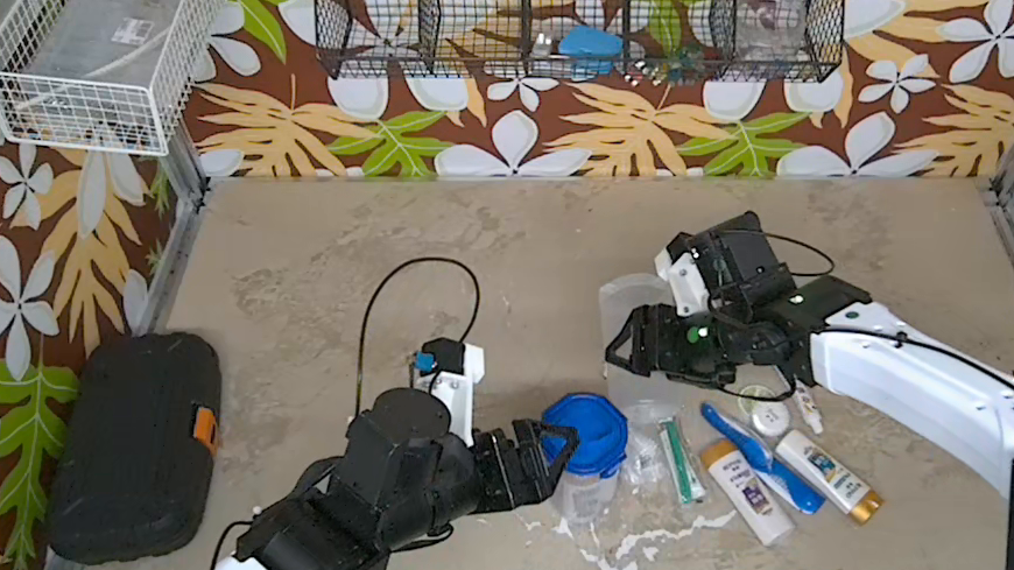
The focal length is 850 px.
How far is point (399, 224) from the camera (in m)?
1.186
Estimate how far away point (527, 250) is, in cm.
116.3
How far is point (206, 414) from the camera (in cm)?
93.6
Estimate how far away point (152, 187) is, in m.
1.178
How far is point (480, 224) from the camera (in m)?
1.184
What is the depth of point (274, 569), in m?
0.549
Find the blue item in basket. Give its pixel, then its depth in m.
(589, 49), 0.961 m
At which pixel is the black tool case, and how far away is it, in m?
(135, 447), 0.902 m
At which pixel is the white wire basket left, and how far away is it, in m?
(97, 36), 0.868 m
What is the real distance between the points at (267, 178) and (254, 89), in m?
0.171
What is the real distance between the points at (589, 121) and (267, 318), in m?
0.504
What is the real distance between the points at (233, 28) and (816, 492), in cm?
89.3
